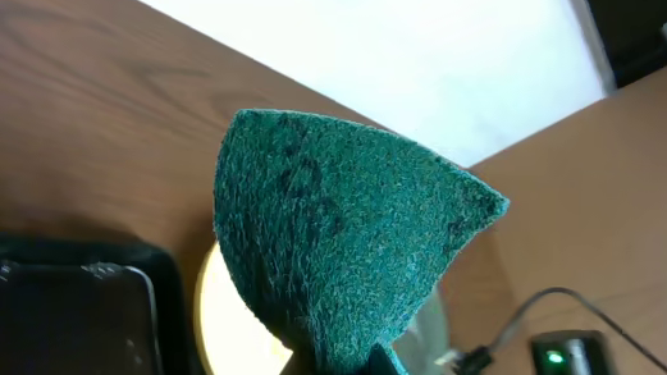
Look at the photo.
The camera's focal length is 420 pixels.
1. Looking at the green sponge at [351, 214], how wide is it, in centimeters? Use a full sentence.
In reality, the green sponge at [351, 214] is 5.8 cm wide.
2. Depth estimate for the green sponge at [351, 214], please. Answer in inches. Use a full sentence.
Along the camera's viewing axis, the green sponge at [351, 214] is 3.5 in out.
